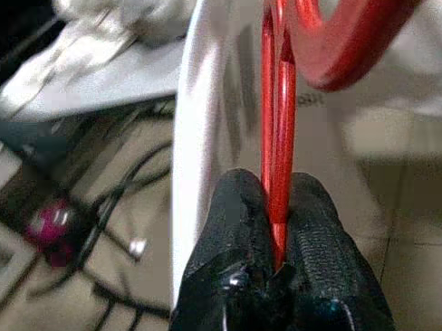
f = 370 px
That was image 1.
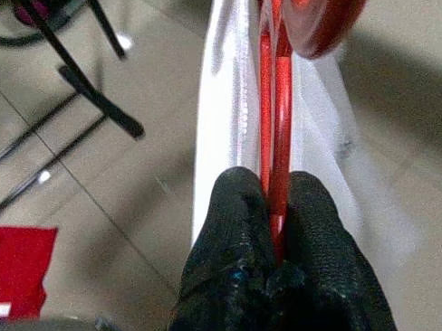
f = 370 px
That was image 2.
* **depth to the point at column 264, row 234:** 0.066 meters
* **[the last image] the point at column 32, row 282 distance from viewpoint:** 0.830 meters
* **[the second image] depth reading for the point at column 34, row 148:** 1.005 meters
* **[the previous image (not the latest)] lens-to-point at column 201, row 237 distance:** 0.068 meters
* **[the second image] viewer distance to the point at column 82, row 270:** 0.837 meters
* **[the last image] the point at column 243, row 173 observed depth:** 0.082 meters
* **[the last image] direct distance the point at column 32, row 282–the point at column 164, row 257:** 0.301 meters
